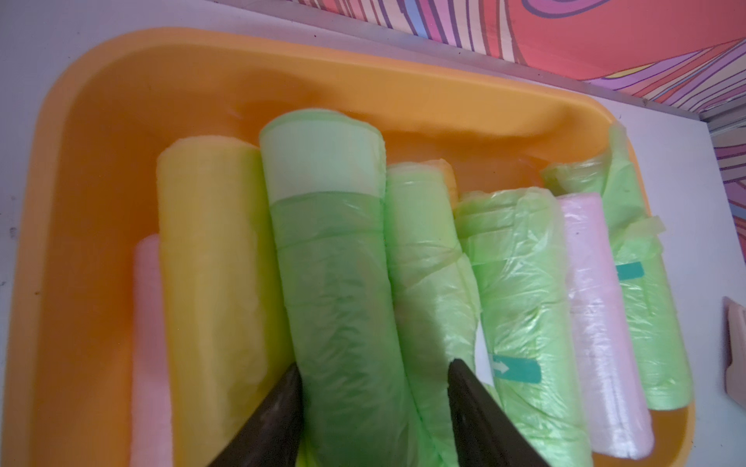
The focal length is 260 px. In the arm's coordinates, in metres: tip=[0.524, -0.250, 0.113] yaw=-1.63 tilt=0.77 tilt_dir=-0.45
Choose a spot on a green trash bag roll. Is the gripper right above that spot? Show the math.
Green trash bag roll: at (509, 224)
Going straight down, the gripper lands at: (374, 377)
Offset right in the image ≈ 0.067 m
Offset up in the image ≈ 0.058 m
Image right, in the arm's axes = (cos(yaw), sin(yaw)) = (cos(-1.63), sin(-1.63)) = (-0.059, -0.998)
Image up, in the arm's axes = (-sin(yaw), cos(yaw)) = (0.998, -0.059)
Move = offset right * image right + offset up * image up = 0.067 * (-0.059, -0.998) + 0.058 * (0.998, -0.059) = (0.054, -0.070) m
Target = tip + move = (0.524, -0.250) + (0.054, -0.070) = (0.578, -0.320) m
Length of the move = sqrt(0.054^2 + (-0.070)^2) = 0.088 m
Lined up (within 0.02 m)? 0.088 >= 0.02, so no
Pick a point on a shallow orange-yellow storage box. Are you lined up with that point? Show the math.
Shallow orange-yellow storage box: at (159, 86)
Going straight down, the gripper lands at: (374, 377)
Offset right in the image ≈ -0.094 m
Offset up in the image ≈ 0.116 m
Image right, in the arm's axes = (cos(yaw), sin(yaw)) = (cos(-1.63), sin(-1.63)) = (-0.059, -0.998)
Image up, in the arm's axes = (-sin(yaw), cos(yaw)) = (0.998, -0.059)
Move = offset right * image right + offset up * image up = -0.094 * (-0.059, -0.998) + 0.116 * (0.998, -0.059) = (0.121, 0.087) m
Target = tip + move = (0.524, -0.250) + (0.121, 0.087) = (0.645, -0.163) m
Length of the move = sqrt(0.121^2 + 0.087^2) = 0.149 m
Lined up (within 0.02 m)? 0.149 >= 0.02, so no
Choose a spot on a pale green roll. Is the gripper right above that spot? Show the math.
Pale green roll: at (433, 283)
Going straight down, the gripper lands at: (374, 377)
Offset right in the image ≈ 0.023 m
Offset up in the image ≈ 0.031 m
Image right, in the arm's axes = (cos(yaw), sin(yaw)) = (cos(-1.63), sin(-1.63)) = (-0.059, -0.998)
Image up, in the arm's axes = (-sin(yaw), cos(yaw)) = (0.998, -0.059)
Move = offset right * image right + offset up * image up = 0.023 * (-0.059, -0.998) + 0.031 * (0.998, -0.059) = (0.030, -0.025) m
Target = tip + move = (0.524, -0.250) + (0.030, -0.025) = (0.554, -0.275) m
Length of the move = sqrt(0.030^2 + (-0.025)^2) = 0.039 m
Lined up (within 0.02 m)? 0.039 >= 0.02, so no
